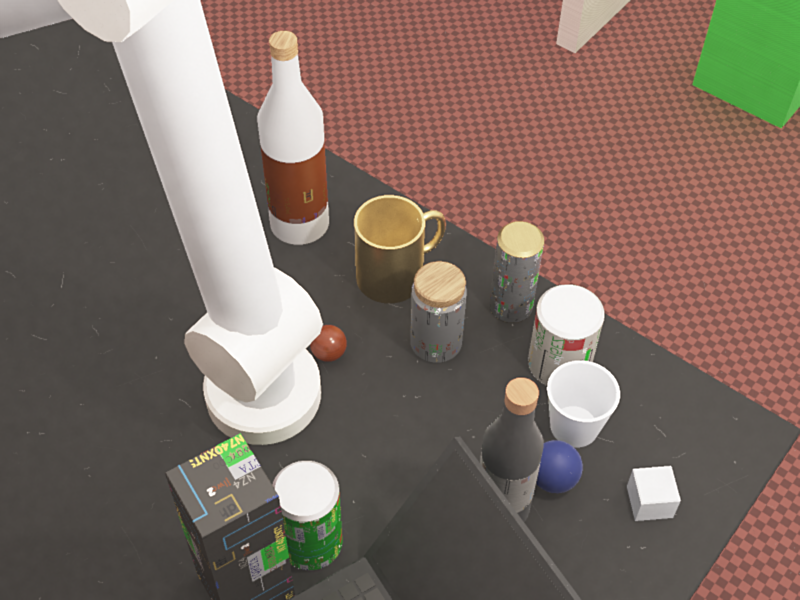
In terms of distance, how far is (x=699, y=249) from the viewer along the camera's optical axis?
8.763ft

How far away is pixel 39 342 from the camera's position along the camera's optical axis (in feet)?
4.48

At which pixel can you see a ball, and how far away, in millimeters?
(329, 343), 1323 millimeters

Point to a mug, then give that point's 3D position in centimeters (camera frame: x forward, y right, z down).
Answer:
(391,229), at (141.7, -1.1, -8.7)

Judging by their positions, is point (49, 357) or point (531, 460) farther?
point (49, 357)

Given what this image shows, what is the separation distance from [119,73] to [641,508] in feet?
3.15

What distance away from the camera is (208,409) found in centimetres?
129.2

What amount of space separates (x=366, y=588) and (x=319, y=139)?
0.51 meters

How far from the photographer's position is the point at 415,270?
137.7cm

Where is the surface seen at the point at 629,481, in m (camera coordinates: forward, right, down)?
(1.245, 0.249, 0.197)

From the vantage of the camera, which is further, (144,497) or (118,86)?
(118,86)

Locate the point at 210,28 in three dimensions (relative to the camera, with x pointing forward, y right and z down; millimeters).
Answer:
(3122, -516, -739)

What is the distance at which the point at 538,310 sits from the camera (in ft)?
4.16

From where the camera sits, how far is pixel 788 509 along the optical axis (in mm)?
2272

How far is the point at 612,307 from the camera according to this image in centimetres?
256.7

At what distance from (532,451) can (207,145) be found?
1.390 ft

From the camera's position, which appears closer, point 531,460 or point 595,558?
point 531,460

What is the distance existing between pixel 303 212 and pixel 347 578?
463mm

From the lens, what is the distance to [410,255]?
4.413ft
